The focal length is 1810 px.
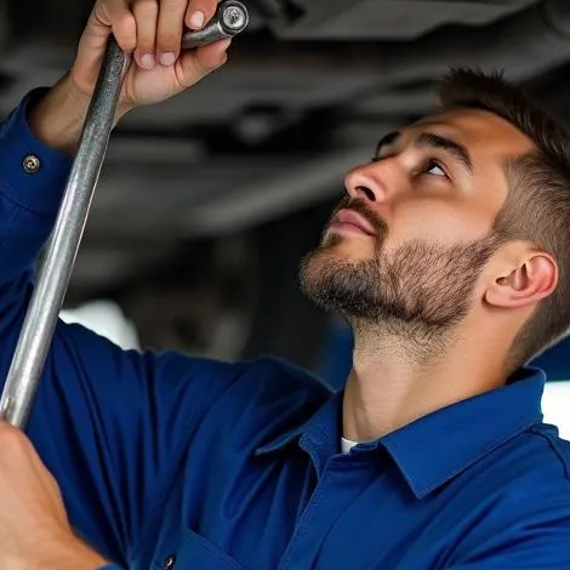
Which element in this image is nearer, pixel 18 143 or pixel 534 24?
pixel 18 143

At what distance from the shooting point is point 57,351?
5.96 feet

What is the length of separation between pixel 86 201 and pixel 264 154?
4.68 feet

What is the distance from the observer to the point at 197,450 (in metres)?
1.77

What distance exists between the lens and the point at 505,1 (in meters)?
2.12

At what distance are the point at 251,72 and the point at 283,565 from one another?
967mm

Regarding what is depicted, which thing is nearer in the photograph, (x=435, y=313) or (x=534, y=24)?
(x=435, y=313)

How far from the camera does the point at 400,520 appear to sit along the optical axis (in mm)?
1539

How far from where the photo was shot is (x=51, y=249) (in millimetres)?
1489

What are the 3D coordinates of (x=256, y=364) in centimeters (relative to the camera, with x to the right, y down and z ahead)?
(-3, 8, 191)

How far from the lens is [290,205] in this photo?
10.6 ft

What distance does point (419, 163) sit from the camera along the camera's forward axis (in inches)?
66.8

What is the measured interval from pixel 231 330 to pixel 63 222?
2.15 metres

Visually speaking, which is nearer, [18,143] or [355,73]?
[18,143]

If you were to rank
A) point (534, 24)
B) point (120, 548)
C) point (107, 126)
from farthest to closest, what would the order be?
1. point (534, 24)
2. point (120, 548)
3. point (107, 126)

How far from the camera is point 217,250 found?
373 cm

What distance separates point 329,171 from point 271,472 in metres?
1.29

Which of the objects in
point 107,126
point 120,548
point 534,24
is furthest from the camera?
point 534,24

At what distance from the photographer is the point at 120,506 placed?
5.95 ft

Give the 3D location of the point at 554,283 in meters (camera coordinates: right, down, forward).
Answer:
(0.25, 0.00, 1.71)

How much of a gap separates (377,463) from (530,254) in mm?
256

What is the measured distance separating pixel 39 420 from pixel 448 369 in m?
0.41

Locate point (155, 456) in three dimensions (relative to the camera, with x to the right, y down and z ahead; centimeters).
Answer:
(-13, 17, 181)
